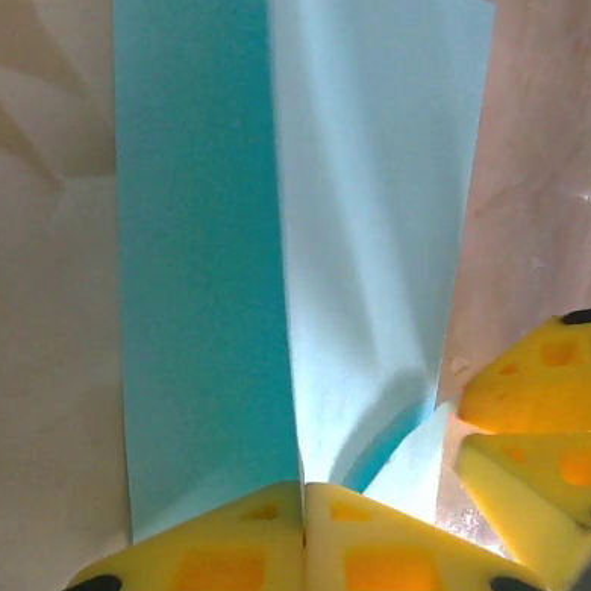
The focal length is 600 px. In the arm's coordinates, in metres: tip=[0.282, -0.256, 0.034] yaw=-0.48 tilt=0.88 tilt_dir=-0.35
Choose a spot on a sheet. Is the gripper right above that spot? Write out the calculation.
Sheet: pixel (196, 231)
Spot straight below the gripper: (231, 471)
Gap right in the image ≈ -0.003 m
Gap up in the image ≈ 0.043 m
Image right, in the arm's axes = (cos(yaw), sin(yaw)) = (cos(-0.48), sin(-0.48)) = (0.887, -0.462)
Image up, in the arm's axes = (-sin(yaw), cos(yaw)) = (0.462, 0.887)
Move = gap right × image right + gap up × image up = -0.003 × (0.887, -0.462) + 0.043 × (0.462, 0.887) = (0.017, 0.040) m
Goal = tip + move = (0.282, -0.256) + (0.017, 0.040) = (0.299, -0.216) m
Distance to move = √(0.017² + 0.040²) = 0.043 m
Lined up (within 0.02 m)? 0.043 ≥ 0.02, so no
